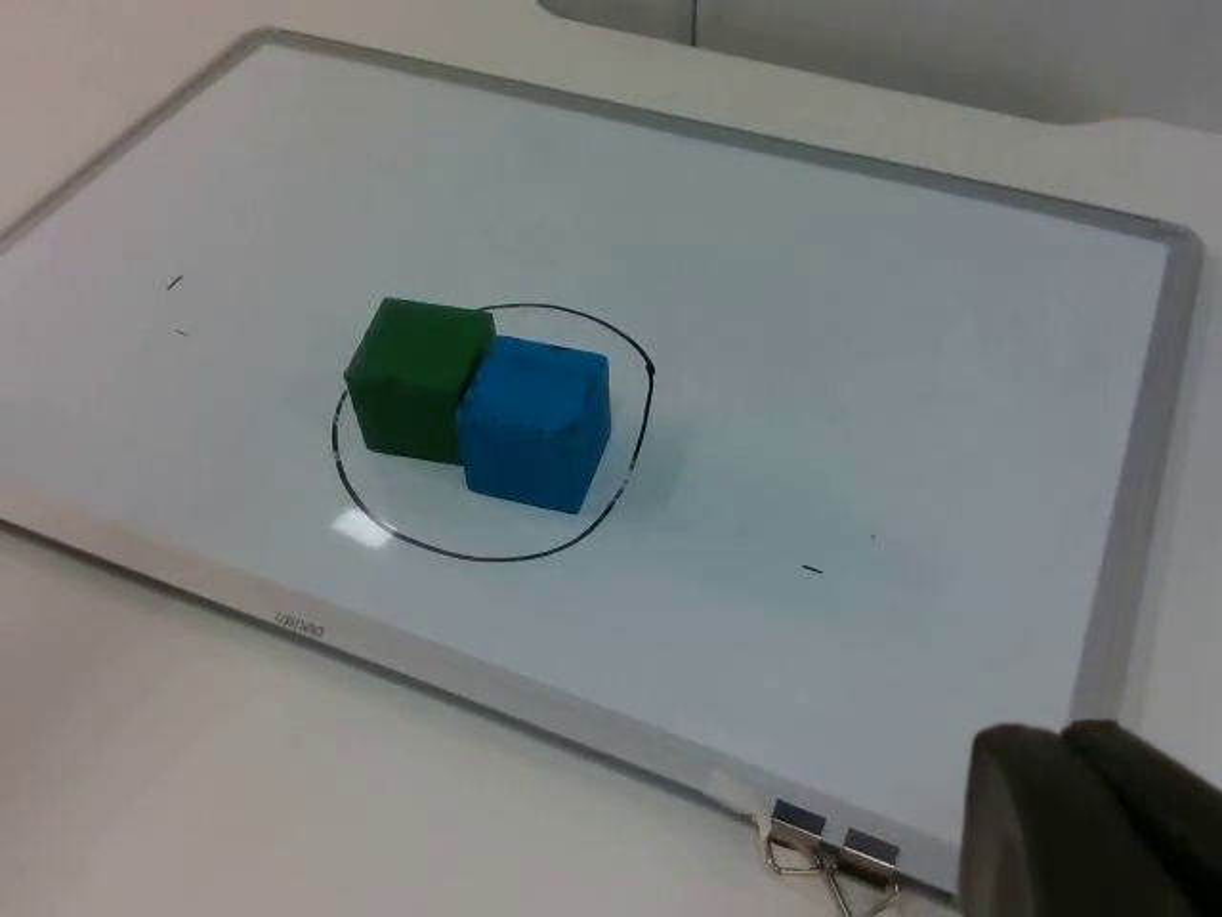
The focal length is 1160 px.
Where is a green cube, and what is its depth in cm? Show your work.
Location: (419, 375)
Edge pixels: (391, 454), (433, 305)
Apparent size = sqrt((433 - 391)^2 + (454 - 305)^2) = 155 px
Actual size: about 6.7 cm
Depth = focal length * actual size / apparent size = 1160 * 6.7 / 155 = 50.1 cm
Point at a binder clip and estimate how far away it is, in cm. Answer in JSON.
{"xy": [831, 853], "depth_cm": 38.8}
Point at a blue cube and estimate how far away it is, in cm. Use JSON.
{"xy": [537, 421], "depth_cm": 45.5}
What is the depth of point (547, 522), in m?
0.486
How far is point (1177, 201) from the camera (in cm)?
62.7
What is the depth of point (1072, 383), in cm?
53.2
